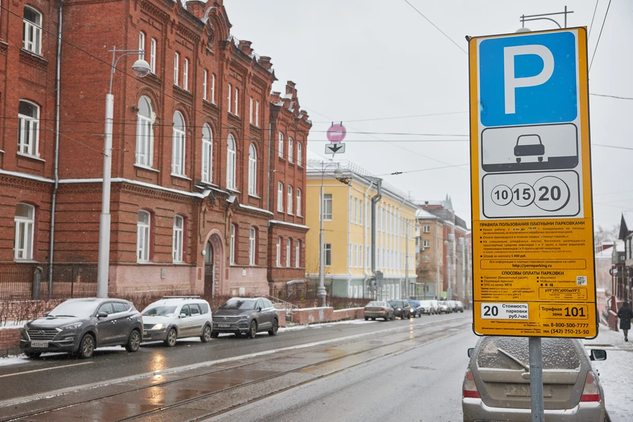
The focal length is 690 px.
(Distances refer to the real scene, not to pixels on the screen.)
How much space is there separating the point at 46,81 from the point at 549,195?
29.8 meters

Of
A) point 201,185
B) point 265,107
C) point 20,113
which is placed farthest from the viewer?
point 265,107

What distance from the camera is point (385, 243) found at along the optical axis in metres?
79.6

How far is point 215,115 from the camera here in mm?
39969

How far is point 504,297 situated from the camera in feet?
13.7

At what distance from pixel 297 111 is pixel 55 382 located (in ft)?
140

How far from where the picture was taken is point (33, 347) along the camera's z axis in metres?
17.6

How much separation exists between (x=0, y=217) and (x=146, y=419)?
66.0 ft

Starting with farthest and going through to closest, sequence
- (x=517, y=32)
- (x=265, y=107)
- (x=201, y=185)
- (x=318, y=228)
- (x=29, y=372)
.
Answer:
(x=318, y=228) > (x=265, y=107) > (x=201, y=185) > (x=29, y=372) > (x=517, y=32)

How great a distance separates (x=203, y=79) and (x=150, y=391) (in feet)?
93.0

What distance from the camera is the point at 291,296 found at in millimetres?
50031

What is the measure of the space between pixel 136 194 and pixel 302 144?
26.2 meters

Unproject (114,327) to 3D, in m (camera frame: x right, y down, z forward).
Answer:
(-5.71, 3.29, 19.59)

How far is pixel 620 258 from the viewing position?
158ft

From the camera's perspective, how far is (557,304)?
4094 mm

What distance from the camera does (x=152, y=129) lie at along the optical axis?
33562 mm

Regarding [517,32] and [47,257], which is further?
[47,257]

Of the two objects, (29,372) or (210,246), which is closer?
(29,372)

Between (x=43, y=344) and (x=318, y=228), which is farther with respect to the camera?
(x=318, y=228)

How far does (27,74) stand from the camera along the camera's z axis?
29062 millimetres

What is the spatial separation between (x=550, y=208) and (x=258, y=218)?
42276 mm

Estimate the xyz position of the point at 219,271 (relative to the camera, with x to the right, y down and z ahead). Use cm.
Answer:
(-559, 349, 4009)

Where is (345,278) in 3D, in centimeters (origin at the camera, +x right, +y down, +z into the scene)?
(275, 634, 6506)
